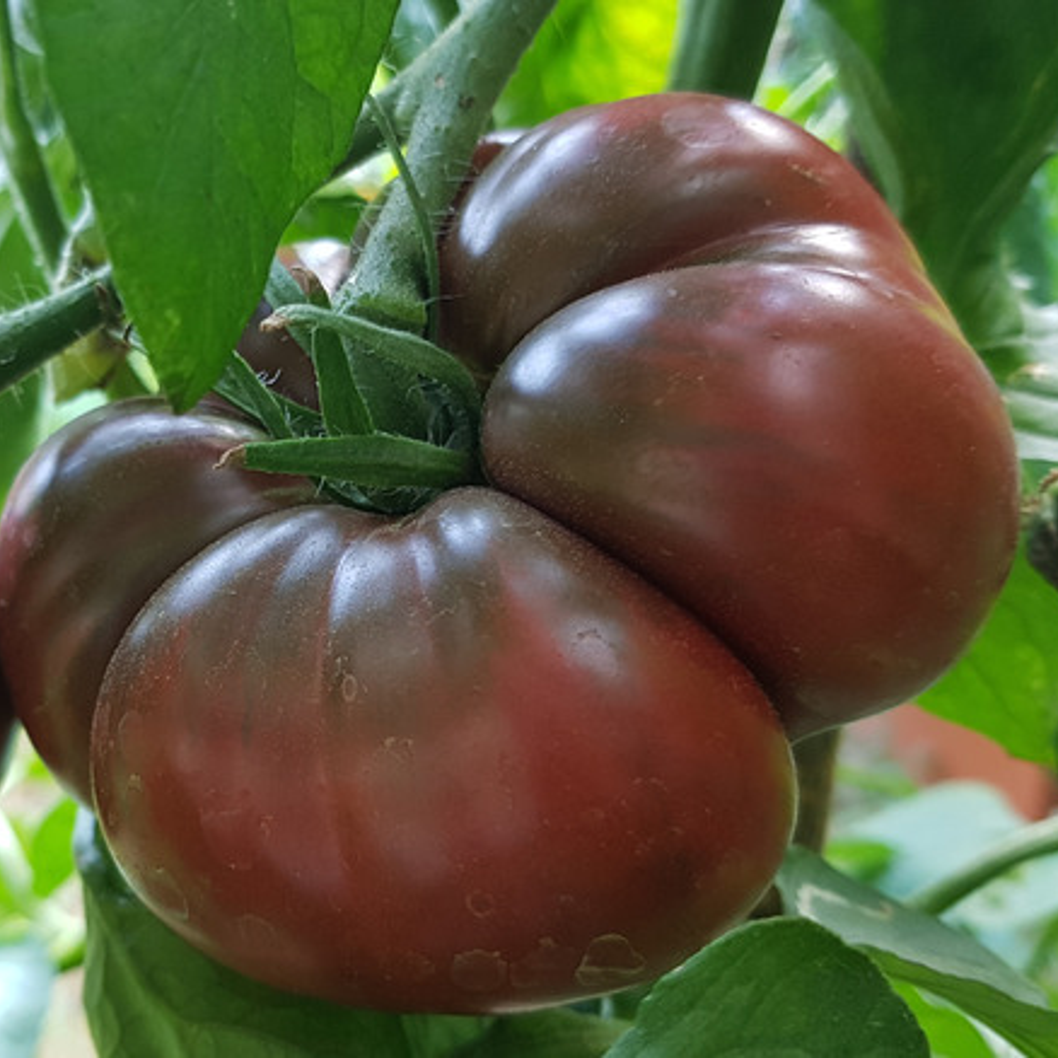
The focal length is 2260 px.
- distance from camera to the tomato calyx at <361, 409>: 25 cm
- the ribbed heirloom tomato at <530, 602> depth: 23 cm
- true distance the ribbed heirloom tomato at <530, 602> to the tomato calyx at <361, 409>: 3 cm
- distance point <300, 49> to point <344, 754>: 7 cm
